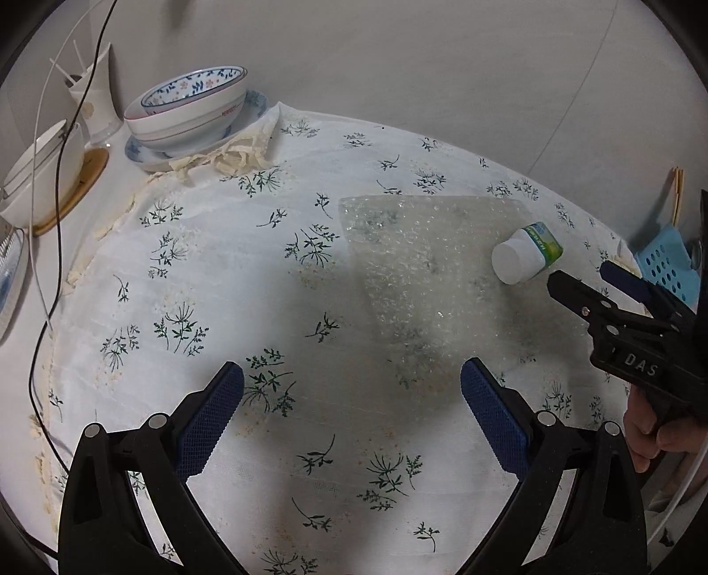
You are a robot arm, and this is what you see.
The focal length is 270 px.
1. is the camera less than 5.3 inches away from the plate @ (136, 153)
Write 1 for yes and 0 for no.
0
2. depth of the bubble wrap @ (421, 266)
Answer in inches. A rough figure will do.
About 9 inches.
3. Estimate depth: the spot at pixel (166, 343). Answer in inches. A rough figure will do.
About 6 inches.
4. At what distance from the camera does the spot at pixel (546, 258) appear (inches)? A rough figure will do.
About 7 inches.
